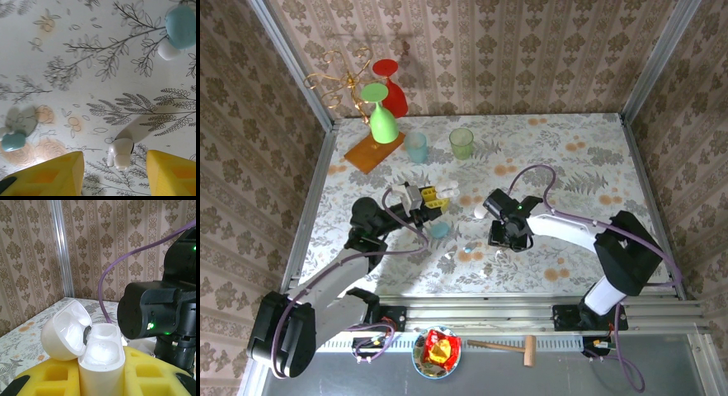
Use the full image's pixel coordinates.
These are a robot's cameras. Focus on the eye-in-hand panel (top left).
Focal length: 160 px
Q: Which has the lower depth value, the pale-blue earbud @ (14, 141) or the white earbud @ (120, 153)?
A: The white earbud is nearer the lens.
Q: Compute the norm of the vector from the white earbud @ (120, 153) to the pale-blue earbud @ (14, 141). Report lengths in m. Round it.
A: Around 0.09 metres.
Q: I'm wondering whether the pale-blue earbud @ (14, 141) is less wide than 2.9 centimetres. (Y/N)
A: Y
